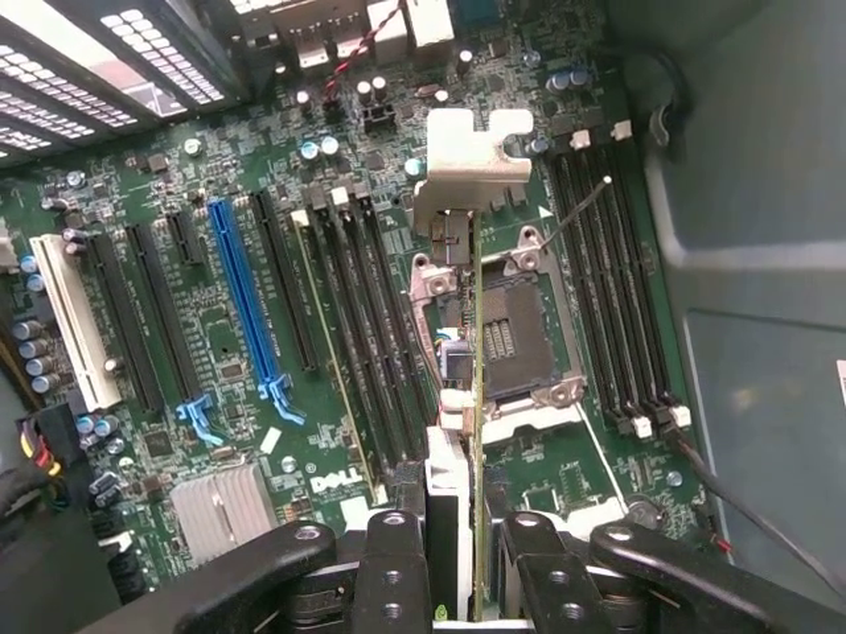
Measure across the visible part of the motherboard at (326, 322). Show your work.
Real size ~ 31.7 cm
Edges: (32, 381), (659, 257)
Apparent size = sqrt((659 - 32)**2 + (381 - 257)**2) = 639 px
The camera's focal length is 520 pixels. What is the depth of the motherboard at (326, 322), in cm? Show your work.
Depth = focal length * real size / apparent size = 520 * 31.7 / 639 = 25.8 cm
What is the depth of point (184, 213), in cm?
24.9
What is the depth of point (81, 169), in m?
0.250
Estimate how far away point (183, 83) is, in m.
0.211
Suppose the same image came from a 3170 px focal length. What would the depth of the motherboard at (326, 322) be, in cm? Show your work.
Depth = focal length * real size / apparent size = 3170 * 31.7 / 639 = 157.3 cm
